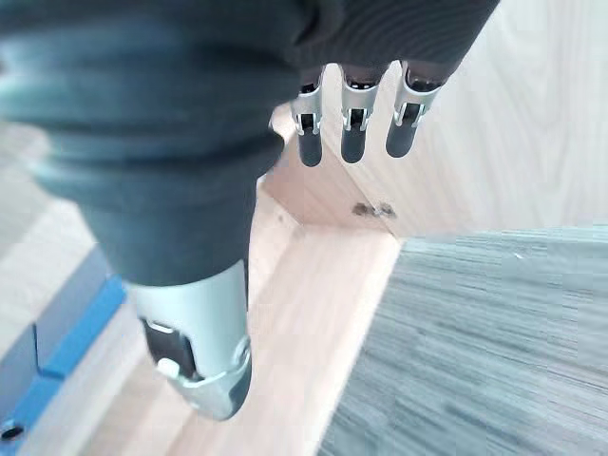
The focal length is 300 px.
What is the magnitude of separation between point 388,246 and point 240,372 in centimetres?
66.4

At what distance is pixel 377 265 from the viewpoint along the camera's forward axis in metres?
0.716

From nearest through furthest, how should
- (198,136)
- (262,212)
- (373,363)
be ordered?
(198,136)
(373,363)
(262,212)

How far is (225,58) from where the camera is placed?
54 millimetres

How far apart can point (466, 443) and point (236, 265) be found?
1.623 ft

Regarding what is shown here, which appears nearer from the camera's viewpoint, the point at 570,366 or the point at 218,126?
the point at 218,126

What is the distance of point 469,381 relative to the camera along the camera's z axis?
1.560ft

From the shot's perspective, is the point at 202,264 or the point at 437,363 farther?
the point at 437,363

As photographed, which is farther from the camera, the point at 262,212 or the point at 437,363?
the point at 262,212

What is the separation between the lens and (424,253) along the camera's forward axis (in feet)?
2.189

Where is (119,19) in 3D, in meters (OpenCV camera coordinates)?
(-0.026, -0.034, 0.045)

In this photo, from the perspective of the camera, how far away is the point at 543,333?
1.502ft

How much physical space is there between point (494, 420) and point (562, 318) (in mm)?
188

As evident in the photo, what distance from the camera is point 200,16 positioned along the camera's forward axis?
0.047m

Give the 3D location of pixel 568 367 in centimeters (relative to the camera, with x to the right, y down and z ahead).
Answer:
(38.9, 17.4, 41.5)

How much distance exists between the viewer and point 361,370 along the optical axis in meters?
0.589

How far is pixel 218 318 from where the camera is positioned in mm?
107

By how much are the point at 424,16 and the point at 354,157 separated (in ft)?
0.450

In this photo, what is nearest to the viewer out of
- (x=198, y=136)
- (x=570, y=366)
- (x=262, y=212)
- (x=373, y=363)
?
(x=198, y=136)

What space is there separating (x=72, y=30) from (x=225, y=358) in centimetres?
10.6

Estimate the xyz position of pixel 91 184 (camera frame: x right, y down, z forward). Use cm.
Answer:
(-4.2, -1.2, 6.3)

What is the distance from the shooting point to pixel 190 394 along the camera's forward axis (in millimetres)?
122

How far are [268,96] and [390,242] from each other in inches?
28.18
